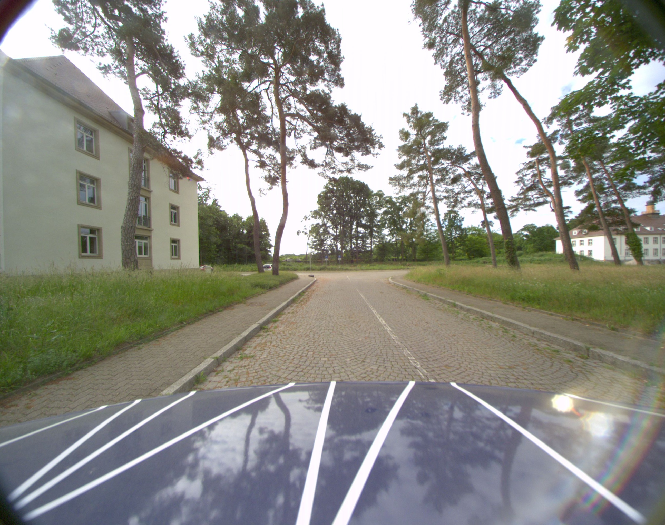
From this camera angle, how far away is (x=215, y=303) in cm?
780

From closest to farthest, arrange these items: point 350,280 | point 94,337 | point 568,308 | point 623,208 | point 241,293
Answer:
point 94,337
point 568,308
point 241,293
point 350,280
point 623,208

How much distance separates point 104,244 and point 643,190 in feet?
210

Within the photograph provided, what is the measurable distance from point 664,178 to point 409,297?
42907 mm

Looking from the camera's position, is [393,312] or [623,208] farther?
[623,208]

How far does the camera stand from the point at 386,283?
732 inches

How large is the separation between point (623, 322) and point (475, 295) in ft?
14.5

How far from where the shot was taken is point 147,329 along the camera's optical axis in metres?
4.72

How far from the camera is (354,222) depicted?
245 feet

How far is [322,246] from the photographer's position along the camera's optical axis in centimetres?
6973

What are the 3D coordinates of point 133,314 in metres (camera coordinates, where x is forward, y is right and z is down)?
(5.05, -4.32, 1.07)

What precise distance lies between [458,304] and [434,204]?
75.2ft

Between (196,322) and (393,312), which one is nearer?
(196,322)

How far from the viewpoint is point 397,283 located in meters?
17.0

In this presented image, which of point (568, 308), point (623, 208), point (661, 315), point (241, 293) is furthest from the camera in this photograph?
point (623, 208)

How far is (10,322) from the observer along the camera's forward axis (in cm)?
363

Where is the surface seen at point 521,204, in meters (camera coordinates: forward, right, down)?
(36.13, 29.04, -9.35)

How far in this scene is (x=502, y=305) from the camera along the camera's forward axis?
25.5 ft

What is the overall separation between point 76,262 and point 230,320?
641 inches

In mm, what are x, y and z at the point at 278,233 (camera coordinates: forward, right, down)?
(18238, -4304, -2488)

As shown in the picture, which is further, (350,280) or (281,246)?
(350,280)

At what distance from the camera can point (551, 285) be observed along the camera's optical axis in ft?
32.1

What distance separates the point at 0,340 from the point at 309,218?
246ft
